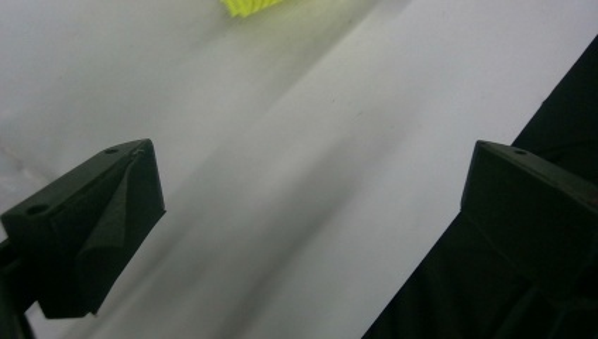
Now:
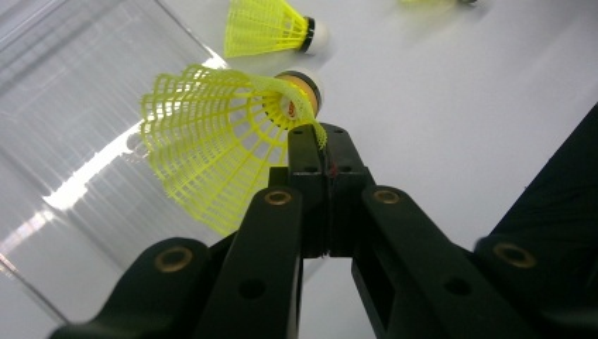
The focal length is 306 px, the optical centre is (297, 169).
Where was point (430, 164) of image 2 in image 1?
[325, 116]
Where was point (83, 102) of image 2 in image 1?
out of view
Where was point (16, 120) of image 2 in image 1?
out of view
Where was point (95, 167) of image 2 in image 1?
out of view
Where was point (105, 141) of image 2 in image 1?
out of view
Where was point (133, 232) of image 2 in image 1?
out of view
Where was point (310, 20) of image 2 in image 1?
out of view
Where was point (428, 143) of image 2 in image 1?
[320, 70]
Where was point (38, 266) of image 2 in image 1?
out of view
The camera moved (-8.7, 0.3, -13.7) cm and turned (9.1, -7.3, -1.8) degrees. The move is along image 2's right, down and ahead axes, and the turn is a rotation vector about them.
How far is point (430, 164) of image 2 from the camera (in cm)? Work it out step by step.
Same point in image 1: (325, 116)
Lens distortion: small
With the camera's turn undone = (325, 116) rotated by (-9.1, 7.3, 1.8) degrees = (365, 166)
Disparity in x = 365 − 430 = -65 px
Pixels from centre = 365 − 297 = 68 px
Depth = (focal length × move right − pixels from centre × move ahead) ÷ disparity = (306 × (-8.7) − 68 × (-13.7)) ÷ (-65) = (-2662.2 − (-931.6)) ÷ (-65) = -1730.6 ÷ (-65) = 26.6 cm
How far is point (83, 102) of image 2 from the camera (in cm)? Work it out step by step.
Same point in image 1: out of view, so can't triangulate
Depth ≈ 23.0 cm
